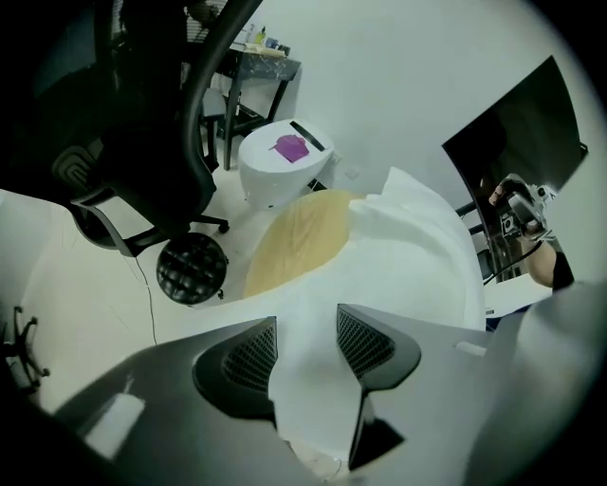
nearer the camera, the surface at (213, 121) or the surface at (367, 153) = The surface at (213, 121)
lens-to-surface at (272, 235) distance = 24.0 cm
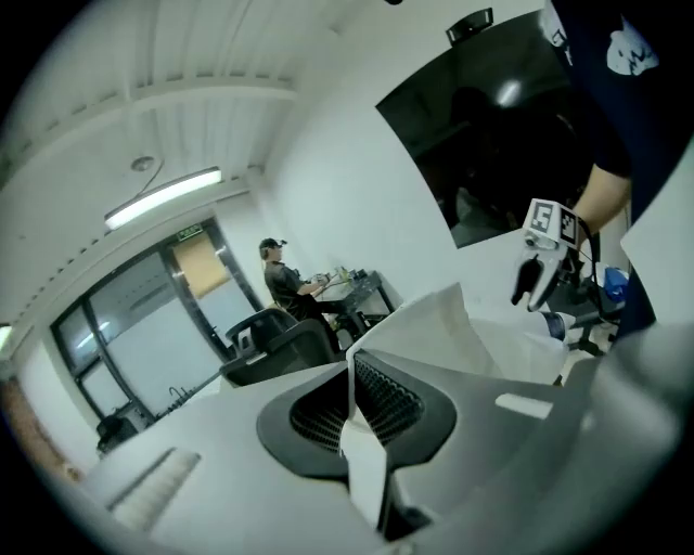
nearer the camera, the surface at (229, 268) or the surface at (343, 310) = The surface at (343, 310)
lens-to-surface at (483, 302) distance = 103.5 cm
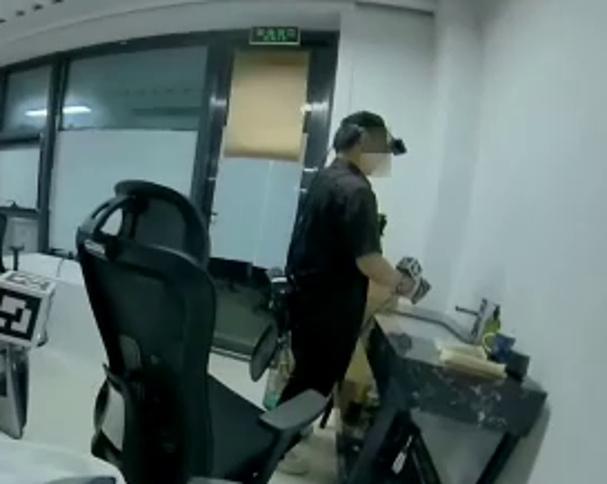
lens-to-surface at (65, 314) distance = 191.0 cm
